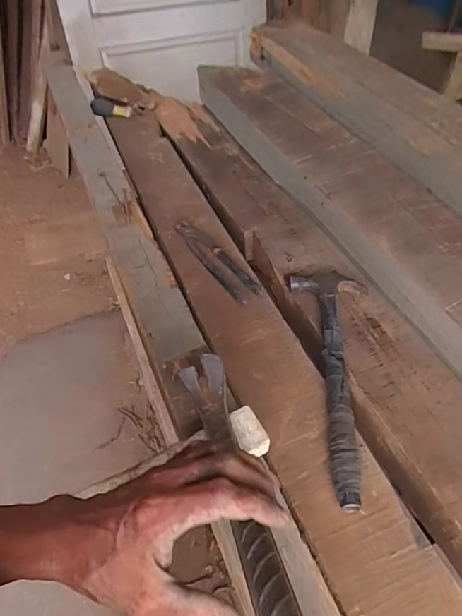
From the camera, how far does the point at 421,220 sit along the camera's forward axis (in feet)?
2.099

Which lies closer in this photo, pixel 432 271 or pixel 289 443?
pixel 289 443

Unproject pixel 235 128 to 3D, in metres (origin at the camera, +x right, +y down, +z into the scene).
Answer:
(0.010, -0.378, 0.933)

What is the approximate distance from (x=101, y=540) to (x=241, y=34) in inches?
90.73

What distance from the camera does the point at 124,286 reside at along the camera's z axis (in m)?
0.642

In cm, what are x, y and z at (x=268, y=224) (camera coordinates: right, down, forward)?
(6.7, -14.8, 77.8)

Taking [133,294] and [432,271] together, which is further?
[133,294]

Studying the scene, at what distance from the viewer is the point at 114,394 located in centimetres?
144.1

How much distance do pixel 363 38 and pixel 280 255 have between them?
655mm

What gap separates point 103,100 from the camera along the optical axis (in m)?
0.952

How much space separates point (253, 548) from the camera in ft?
1.025

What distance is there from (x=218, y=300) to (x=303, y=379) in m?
0.175

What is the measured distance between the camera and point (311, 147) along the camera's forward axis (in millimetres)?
786

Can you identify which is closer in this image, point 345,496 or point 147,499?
point 147,499

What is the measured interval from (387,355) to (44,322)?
138.8 centimetres

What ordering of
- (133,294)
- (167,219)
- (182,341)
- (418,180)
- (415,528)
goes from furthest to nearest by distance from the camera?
1. (167,219)
2. (418,180)
3. (133,294)
4. (182,341)
5. (415,528)

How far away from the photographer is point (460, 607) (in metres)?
0.395

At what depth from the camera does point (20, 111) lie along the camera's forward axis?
1.861m

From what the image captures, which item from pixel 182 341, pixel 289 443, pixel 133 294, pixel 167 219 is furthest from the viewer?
pixel 167 219

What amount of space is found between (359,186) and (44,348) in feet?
4.209

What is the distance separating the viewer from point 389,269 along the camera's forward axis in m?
0.619

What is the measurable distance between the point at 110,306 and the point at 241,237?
1.005 metres

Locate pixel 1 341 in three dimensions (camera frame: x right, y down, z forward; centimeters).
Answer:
(-82.8, 12.1, 157.9)
